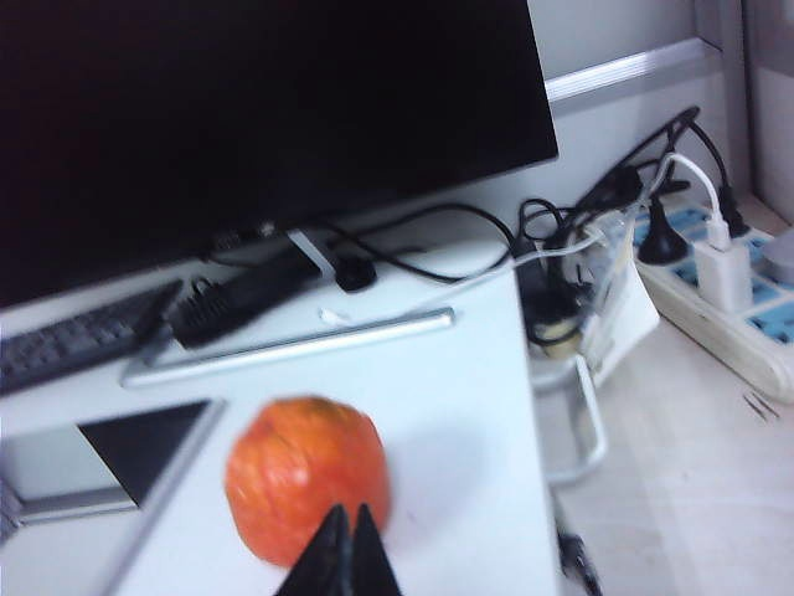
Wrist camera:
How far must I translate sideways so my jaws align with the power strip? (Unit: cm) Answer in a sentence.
For the fingers to line up with the power strip, the hand should shift 21.5 centimeters right.
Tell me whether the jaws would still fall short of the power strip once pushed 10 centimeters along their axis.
Yes.
